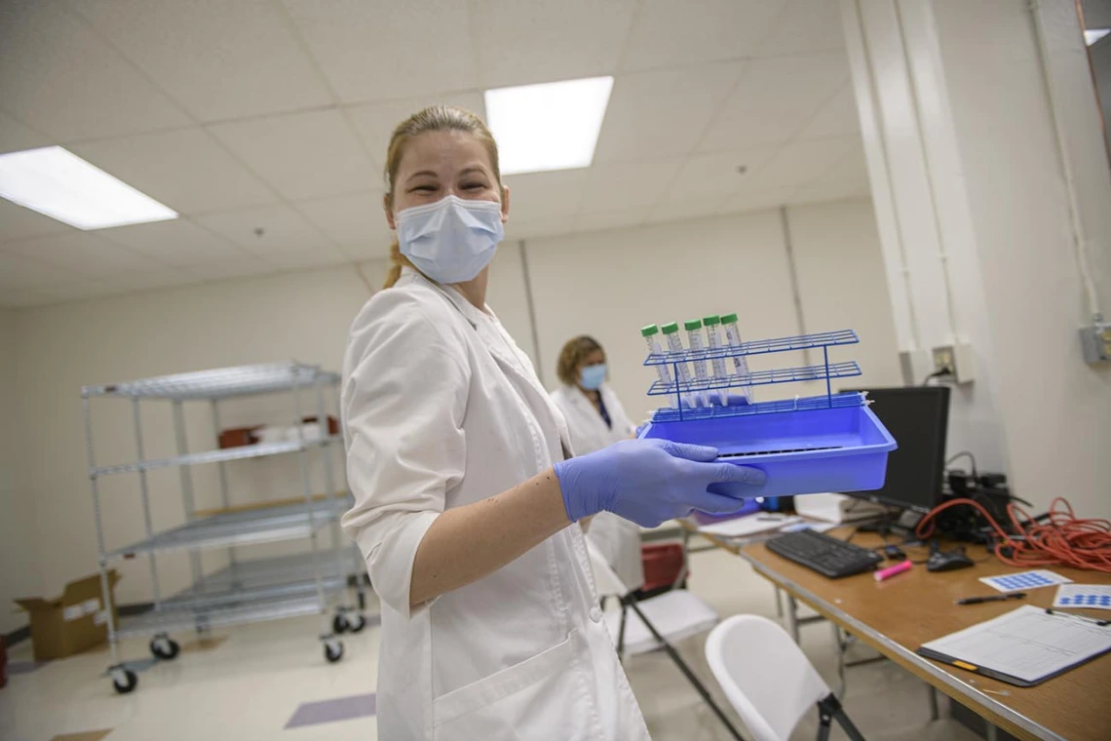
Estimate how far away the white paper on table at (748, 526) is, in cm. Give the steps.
Edges: (706, 534), (797, 516)
Real span ≈ 33.6 cm
Apparent span = √((797 − 706)² + (534 − 516)²) = 93 px
Focal length ≈ 580 px
Distance from the camera = focal length × real span / apparent span = 580 × 33.6 / 93 = 209.5 cm
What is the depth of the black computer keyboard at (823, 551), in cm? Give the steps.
Edges: (774, 536), (873, 571)
Real span ≈ 29.2 cm
Apparent span = √((873 − 774)² + (571 − 536)²) = 105 px
Distance from the camera = focal length × real span / apparent span = 580 × 29.2 / 105 = 161.3 cm
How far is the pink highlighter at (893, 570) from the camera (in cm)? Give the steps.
Edges: (874, 578), (912, 562)
Real span ≈ 10.1 cm
Apparent span = √((912 − 874)² + (578 − 562)²) = 41 px
Distance from the camera = focal length × real span / apparent span = 580 × 10.1 / 41 = 142.9 cm
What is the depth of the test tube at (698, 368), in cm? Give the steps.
Edges: (692, 319), (703, 406)
Real span ≈ 13.1 cm
Apparent span = √((703 − 692)² + (406 − 319)²) = 88 px
Distance from the camera = focal length × real span / apparent span = 580 × 13.1 / 88 = 86.3 cm
